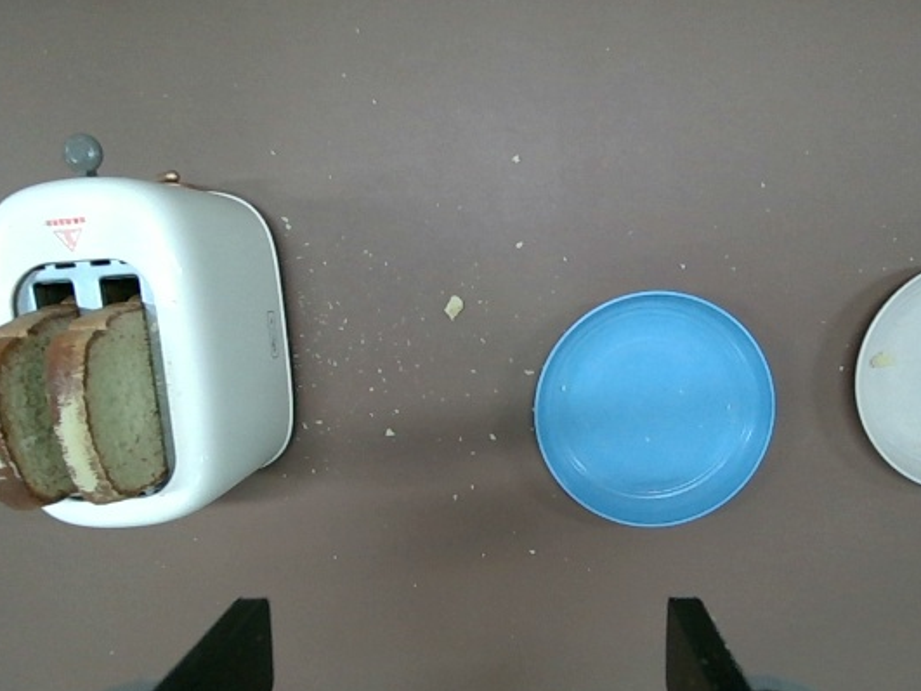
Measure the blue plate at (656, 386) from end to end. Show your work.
Real size ≈ 20.0 cm
Opposite edges: (535, 408), (774, 408)
Size in pixels = 774 − 535 = 239 px
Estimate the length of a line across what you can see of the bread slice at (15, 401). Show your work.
Real size ≈ 10.5 cm
Opposite edges: (14, 507), (17, 318)
Size in pixels = √((17 − 14)² + (507 − 318)²) = 189 px
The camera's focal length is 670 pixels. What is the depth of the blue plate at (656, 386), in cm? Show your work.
Depth = focal length × real size ÷ size in pixels = 670 × 20.0 ÷ 239 = 56.1 cm
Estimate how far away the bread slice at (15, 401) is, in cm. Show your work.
Depth = focal length × real size ÷ size in pixels = 670 × 10.5 ÷ 189 = 37.2 cm
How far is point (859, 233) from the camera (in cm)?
56.1
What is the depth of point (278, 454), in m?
0.573
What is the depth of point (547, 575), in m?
0.603
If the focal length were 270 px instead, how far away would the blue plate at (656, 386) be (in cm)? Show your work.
Depth = focal length × real size ÷ size in pixels = 270 × 20.0 ÷ 239 = 22.6 cm
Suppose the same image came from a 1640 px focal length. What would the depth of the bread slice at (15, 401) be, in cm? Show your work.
Depth = focal length × real size ÷ size in pixels = 1640 × 10.5 ÷ 189 = 91.1 cm
